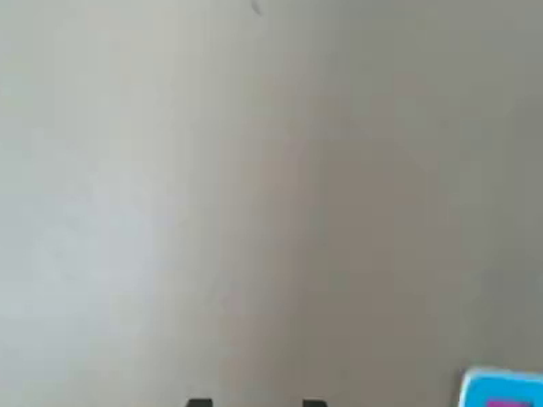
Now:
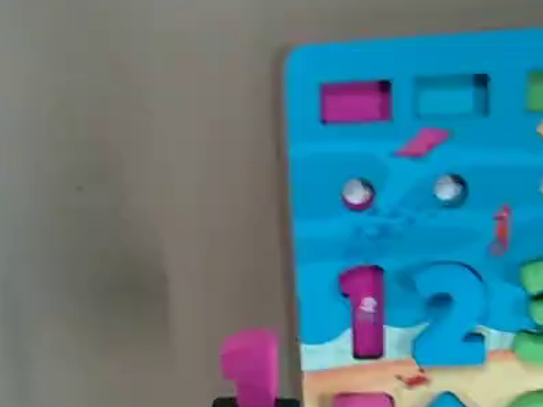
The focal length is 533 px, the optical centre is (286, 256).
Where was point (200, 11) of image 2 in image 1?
[415, 336]
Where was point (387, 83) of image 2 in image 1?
[531, 405]
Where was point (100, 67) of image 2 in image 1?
[338, 356]
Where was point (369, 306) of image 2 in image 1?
out of view
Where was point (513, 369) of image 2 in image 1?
out of view
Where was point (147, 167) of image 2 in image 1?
out of view
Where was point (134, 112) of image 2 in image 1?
[355, 388]
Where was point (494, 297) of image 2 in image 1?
out of view
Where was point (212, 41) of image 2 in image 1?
[419, 355]
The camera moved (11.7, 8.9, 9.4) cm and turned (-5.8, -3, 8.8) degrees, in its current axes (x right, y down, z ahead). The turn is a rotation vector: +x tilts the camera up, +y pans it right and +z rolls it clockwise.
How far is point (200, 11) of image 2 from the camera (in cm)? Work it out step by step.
Match in image 1: (415, 336)
Lens distortion: small
Corrected for the turn = (415, 336) rotated by (5.8, 3, -8.8) degrees = (450, 260)
Parallax in x = 450 - 200 = 250 px
Pixels from centre = 450 - 286 = 164 px
Depth = (focal length * move right - pixels from centre * move ahead) / parallax = (533 * 11.7 - 164 * 9.4) / 250 = (6236.1 - 1541.6) / 250 = 4694.5 / 250 = 18.8 cm
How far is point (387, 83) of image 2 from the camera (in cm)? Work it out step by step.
Match in image 1: (531, 405)
Lens distortion: small
Corrected for the turn = (531, 405) rotated by (5.8, 3, -8.8) degrees = (577, 310)
Parallax in y = 310 - 83 = 227 px
Pixels from centre = 310 - 256 = 54 px
Depth = (focal length * move down - pixels from centre * move ahead) / parallax = (533 * 8.9 - 54 * 9.4) / 227 = (4743.7 - 507.6) / 227 = 4236.1 / 227 = 18.7 cm
